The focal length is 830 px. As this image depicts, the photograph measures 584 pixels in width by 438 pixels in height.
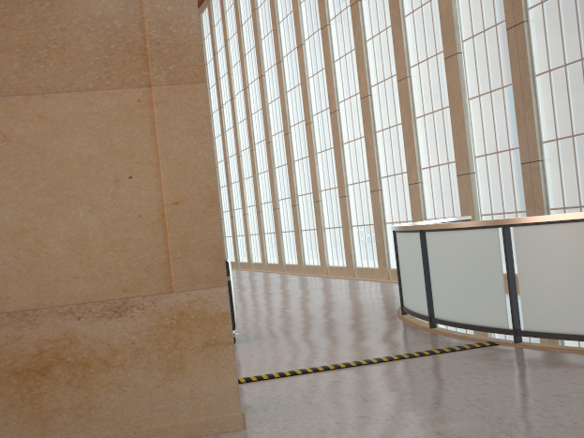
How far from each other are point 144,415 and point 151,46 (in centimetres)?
366

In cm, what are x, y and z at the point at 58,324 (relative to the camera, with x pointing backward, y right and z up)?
(-783, -225, -101)

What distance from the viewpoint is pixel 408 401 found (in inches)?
350

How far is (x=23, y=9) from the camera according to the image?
7880 mm

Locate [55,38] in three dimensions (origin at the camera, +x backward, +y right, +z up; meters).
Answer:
(-7.96, -2.30, 1.76)

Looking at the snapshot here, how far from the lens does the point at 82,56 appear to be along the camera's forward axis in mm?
8035

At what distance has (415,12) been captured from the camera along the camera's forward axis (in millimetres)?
27041

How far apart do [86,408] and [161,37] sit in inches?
147

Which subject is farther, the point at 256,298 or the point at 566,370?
the point at 256,298

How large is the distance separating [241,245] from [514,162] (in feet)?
102

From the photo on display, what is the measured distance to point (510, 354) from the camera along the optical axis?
11174 mm

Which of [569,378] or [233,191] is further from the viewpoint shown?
[233,191]

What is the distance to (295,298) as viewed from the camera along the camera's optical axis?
22.7 metres

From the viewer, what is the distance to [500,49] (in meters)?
22.7

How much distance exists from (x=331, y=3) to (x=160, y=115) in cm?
2684

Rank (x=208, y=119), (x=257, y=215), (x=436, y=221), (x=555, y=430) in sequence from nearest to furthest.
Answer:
(x=555, y=430), (x=208, y=119), (x=436, y=221), (x=257, y=215)

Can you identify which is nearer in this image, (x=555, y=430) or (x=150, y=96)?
(x=555, y=430)

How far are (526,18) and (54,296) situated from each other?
1678 centimetres

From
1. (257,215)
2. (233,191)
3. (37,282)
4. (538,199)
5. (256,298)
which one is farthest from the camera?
(233,191)

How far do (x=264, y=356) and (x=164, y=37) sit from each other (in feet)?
20.3

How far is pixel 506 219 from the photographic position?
1174 cm

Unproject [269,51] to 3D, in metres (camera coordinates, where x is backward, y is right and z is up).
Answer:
(-42.23, -1.16, 8.51)

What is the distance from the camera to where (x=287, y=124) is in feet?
132
